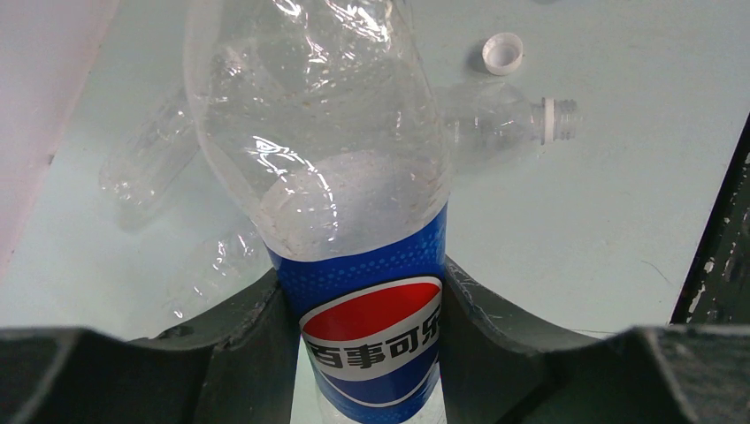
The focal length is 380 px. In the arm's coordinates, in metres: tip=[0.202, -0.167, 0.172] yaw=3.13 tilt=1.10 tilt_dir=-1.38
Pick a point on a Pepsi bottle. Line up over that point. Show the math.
Pepsi bottle: at (354, 177)
Where the gripper would land: (371, 257)
Gap right in the image ≈ 0.021 m, after correcting for the viewing angle (in raw pixels, the point is left of the landing spot)
Gap up in the image ≈ 0.014 m
Image right, in the arm's axes = (cos(yaw), sin(yaw)) = (cos(3.13), sin(3.13)) = (-1.000, 0.012)
Image up, in the arm's axes = (-sin(yaw), cos(yaw)) = (-0.012, -1.000)
Move = gap right × image right + gap up × image up = 0.021 × (-1.000, 0.012) + 0.014 × (-0.012, -1.000) = (-0.021, -0.014) m
Goal = tip + move = (0.202, -0.167) + (-0.021, -0.014) = (0.181, -0.181) m
Length of the move = √((-0.021)² + (-0.014)²) = 0.025 m
Lined up before the move (within 0.02 m)? 0.025 ≥ 0.02, so no
